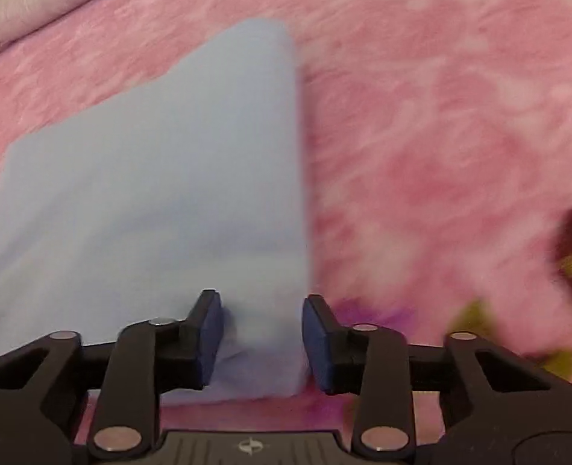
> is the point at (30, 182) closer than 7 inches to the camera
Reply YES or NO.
NO
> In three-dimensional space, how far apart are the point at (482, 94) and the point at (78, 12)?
about 34.6 inches
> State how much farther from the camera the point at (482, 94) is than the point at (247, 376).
about 2.5 inches
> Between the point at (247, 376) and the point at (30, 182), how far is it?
about 7.6 inches
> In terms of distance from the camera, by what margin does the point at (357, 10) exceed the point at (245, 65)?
about 3.5 inches
